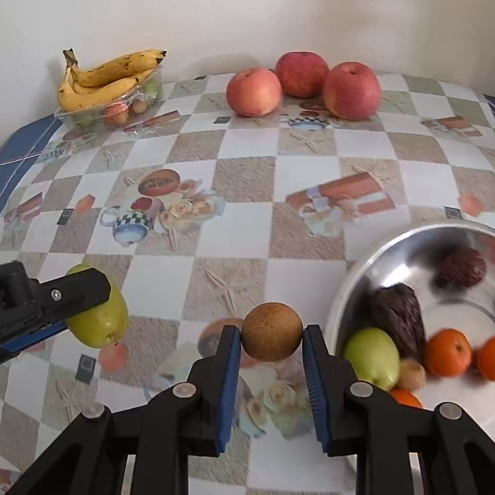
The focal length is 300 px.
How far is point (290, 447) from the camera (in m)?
0.172
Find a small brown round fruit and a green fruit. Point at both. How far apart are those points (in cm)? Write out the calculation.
Small brown round fruit: at (273, 326), depth ≈ 11.5 cm
Green fruit: at (99, 326), depth ≈ 12.4 cm
Offset across the image ≈ 8.2 cm
Depth offset = 12.4 - 11.5 = 0.9 cm
Distance = √(offset across the image² + depth offset²) = √(8.2² + 0.9²) = 8.2 cm
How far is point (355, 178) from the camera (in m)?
0.279
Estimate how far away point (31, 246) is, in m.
0.290
